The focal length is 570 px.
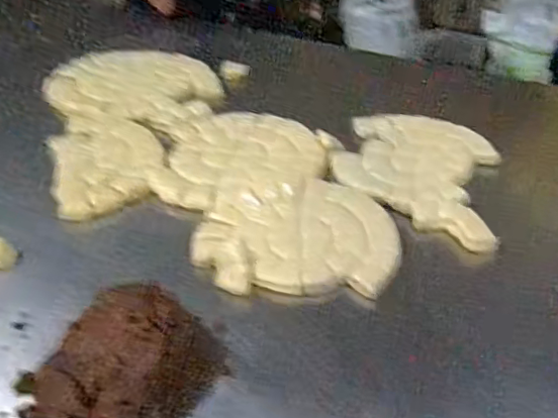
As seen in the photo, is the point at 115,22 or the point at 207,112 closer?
the point at 207,112

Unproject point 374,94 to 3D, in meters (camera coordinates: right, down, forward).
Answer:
(0.292, -0.347, 1.719)

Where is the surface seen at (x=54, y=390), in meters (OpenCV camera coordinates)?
(-0.248, 0.209, 0.736)

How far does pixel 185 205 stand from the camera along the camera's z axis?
1.033 meters

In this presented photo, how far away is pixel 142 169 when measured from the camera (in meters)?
1.093

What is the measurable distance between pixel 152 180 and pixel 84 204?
0.372 feet

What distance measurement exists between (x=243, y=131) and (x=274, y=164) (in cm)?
13.0

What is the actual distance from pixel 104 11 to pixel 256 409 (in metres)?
1.293

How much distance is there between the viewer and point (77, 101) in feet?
4.151

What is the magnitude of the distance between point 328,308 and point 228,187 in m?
0.323

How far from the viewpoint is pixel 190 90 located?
52.71 inches

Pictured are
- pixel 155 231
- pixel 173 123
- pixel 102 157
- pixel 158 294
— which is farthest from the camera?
pixel 173 123

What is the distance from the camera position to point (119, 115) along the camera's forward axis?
1242 millimetres

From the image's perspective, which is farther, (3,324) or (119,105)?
(119,105)

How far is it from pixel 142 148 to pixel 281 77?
56.4cm

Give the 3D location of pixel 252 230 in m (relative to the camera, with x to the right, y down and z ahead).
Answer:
(-0.036, 0.034, 0.939)

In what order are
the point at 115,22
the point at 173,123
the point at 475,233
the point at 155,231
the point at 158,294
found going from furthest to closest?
the point at 115,22
the point at 173,123
the point at 155,231
the point at 475,233
the point at 158,294

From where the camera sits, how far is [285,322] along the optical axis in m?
0.811

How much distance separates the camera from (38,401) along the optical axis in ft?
2.409

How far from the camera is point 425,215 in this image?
945 mm

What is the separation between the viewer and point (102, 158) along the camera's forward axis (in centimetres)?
111.4

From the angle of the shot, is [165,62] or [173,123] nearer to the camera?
[173,123]

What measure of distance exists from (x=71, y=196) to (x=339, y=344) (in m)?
0.518
